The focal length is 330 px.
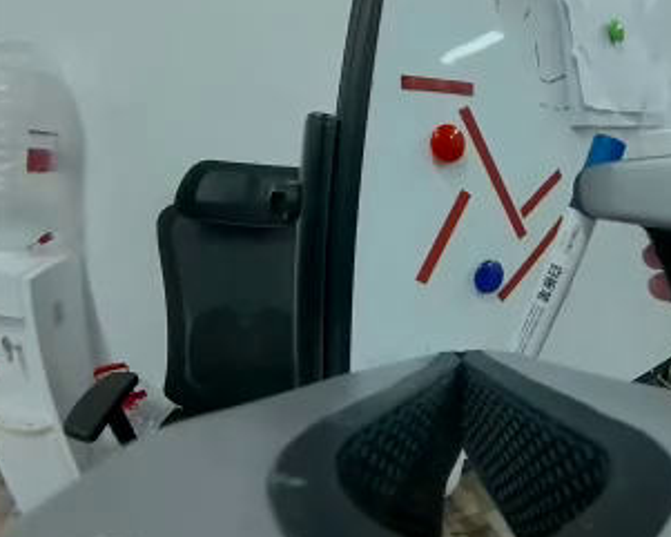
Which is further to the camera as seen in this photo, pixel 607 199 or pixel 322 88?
pixel 322 88

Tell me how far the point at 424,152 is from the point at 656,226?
171 mm

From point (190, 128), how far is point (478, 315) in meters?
0.259

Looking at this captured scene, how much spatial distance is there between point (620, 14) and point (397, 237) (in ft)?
1.268

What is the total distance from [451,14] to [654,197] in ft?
0.710

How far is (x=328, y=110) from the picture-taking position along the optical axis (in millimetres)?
213

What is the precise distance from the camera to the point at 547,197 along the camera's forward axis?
0.864 ft

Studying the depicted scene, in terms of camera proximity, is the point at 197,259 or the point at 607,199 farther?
the point at 197,259

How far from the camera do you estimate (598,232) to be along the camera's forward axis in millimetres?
289

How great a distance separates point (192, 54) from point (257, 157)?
0.078 m

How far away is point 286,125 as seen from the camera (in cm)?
21.1

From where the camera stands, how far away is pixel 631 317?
338 mm

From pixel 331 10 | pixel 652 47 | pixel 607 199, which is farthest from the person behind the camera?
pixel 652 47

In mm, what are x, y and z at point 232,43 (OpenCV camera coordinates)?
(-75, -137, 192)

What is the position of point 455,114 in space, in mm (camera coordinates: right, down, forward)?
(88, -118, 227)

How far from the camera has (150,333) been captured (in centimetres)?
23.1

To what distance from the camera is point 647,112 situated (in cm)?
26.1

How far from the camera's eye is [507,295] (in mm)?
280

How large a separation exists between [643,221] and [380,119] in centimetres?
17.9

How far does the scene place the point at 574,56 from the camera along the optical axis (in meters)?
0.221

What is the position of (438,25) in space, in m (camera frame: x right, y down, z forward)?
(0.068, -0.185, 0.205)

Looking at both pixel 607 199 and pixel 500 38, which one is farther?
pixel 500 38

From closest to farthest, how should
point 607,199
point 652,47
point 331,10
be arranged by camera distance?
point 607,199 → point 331,10 → point 652,47
